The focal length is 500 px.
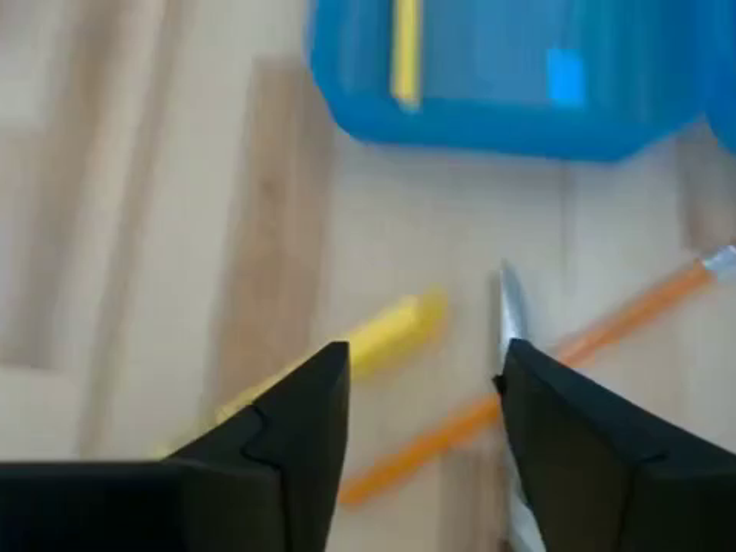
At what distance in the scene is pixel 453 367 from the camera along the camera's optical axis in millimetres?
183

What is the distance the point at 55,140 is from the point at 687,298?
0.26 metres

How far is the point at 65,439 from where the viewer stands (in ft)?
0.60

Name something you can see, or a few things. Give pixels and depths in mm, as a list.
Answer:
- orange pencil (581, 356): 181 mm

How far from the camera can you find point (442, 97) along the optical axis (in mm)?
205

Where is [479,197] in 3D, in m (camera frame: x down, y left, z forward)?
(-0.031, -0.044, 0.196)

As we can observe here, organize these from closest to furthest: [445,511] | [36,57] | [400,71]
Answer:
[445,511]
[400,71]
[36,57]

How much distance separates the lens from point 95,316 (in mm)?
192

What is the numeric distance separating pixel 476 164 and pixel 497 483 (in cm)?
12.1

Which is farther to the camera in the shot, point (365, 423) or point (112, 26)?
point (112, 26)

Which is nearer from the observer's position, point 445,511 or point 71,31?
point 445,511

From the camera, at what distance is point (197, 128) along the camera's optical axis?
0.21 metres

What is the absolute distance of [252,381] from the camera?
0.604 ft

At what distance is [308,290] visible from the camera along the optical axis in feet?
0.63

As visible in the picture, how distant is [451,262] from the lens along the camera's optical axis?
0.19 metres

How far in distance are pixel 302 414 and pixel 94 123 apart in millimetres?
193

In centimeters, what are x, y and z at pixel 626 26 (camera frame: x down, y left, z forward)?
(-10.5, -10.9, 20.6)

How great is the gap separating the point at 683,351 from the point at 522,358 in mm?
124
